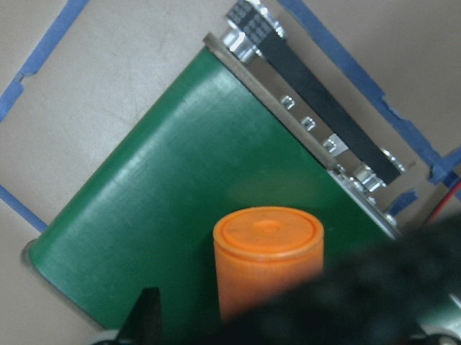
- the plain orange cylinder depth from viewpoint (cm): 13.3
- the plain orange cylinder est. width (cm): 4.5
